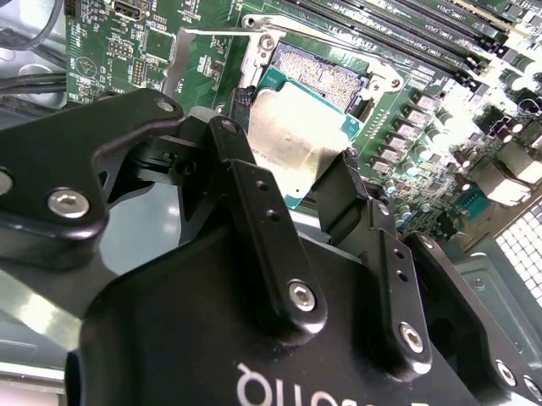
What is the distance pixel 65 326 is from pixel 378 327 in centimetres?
6.6

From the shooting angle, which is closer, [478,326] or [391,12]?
[478,326]

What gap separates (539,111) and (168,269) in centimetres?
23.6

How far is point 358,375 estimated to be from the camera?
0.069 meters

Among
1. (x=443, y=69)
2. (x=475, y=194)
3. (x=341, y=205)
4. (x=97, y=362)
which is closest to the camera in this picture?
(x=97, y=362)

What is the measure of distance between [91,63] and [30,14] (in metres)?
0.042

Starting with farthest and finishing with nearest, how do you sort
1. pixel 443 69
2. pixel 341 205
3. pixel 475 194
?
1. pixel 475 194
2. pixel 443 69
3. pixel 341 205

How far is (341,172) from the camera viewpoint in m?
0.145

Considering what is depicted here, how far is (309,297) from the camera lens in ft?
0.231

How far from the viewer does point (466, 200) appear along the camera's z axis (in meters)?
0.256

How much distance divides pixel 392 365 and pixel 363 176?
0.187 metres

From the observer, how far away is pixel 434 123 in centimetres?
21.8

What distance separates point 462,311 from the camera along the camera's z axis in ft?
0.344

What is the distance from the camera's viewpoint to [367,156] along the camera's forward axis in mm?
234

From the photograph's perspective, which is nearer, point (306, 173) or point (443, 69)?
point (306, 173)

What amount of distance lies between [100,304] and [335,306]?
0.052 m

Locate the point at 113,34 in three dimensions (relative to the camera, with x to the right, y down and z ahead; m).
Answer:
(-0.086, -0.093, 0.184)

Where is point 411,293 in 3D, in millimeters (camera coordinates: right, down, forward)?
(38, 25, 90)

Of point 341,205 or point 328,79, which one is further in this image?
point 328,79

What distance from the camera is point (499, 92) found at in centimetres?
20.3

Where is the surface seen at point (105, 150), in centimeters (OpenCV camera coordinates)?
(-4.0, -1.3, 8.2)

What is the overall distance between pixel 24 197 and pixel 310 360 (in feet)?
0.206

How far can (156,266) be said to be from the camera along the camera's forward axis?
69 mm
